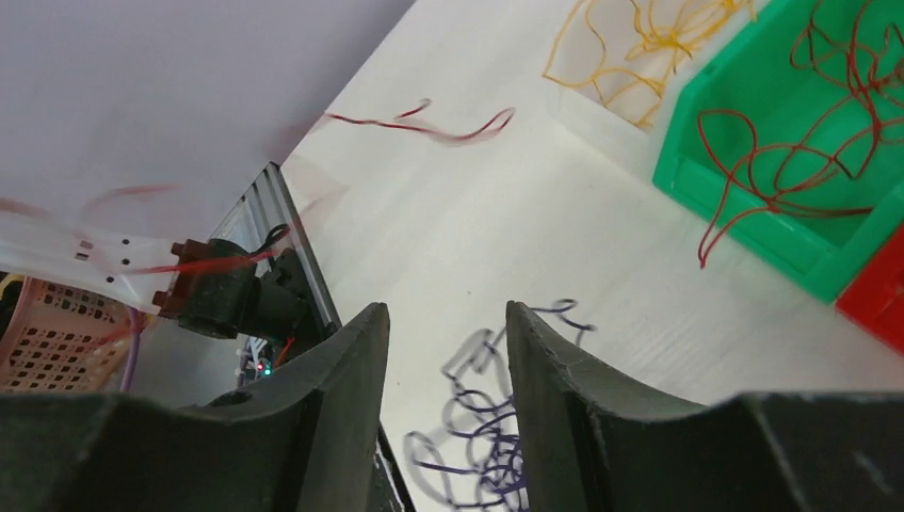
<question>I need the distance between the fingertips and the red bin @ x=880, y=293.</question>
<answer>19.8 cm</answer>
<question>Please report the left/right offset of the green bin @ x=768, y=229 from the gripper.</question>
<answer>right 16.9 cm</answer>
